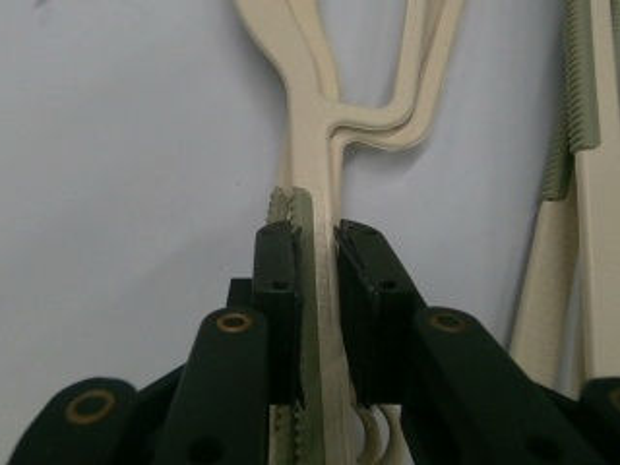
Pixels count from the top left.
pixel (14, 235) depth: 4.6 inches
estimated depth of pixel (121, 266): 4.6 inches
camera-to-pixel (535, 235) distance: 4.3 inches
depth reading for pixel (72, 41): 5.6 inches
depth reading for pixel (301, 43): 4.9 inches
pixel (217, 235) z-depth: 4.8 inches
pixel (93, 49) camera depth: 5.5 inches
